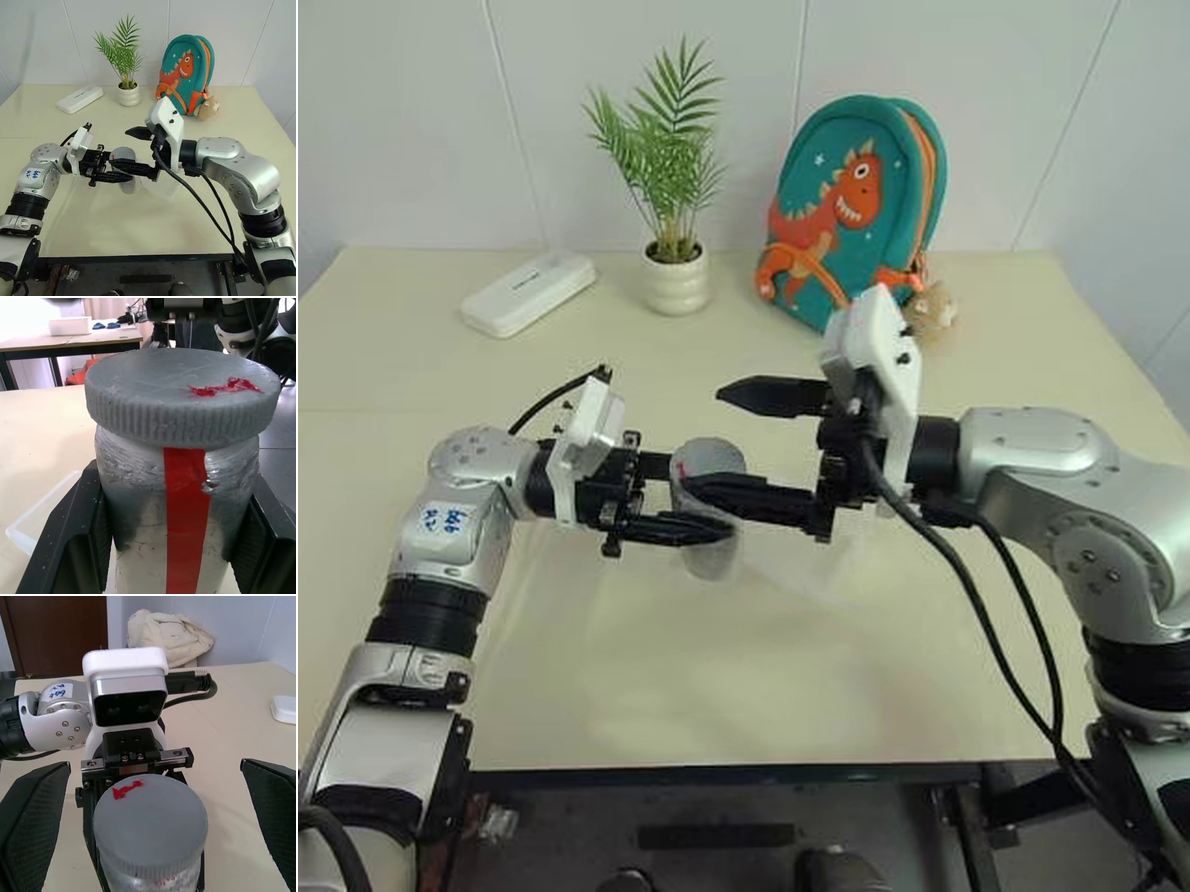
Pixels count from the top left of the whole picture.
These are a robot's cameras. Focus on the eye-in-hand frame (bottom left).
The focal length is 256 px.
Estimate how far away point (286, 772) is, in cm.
7.8
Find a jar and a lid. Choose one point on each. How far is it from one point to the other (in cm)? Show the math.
Jar: pixel (150, 875), depth ≈ 8.9 cm
Lid: pixel (150, 827), depth ≈ 9.8 cm
Offset across the image ≈ 1.4 cm
Depth offset = 9.8 - 8.9 = 0.9 cm
Distance = √(offset across the image² + depth offset²) = √(1.4² + 0.9²) = 1.7 cm
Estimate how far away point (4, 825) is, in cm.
5.9
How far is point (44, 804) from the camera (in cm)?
7.7
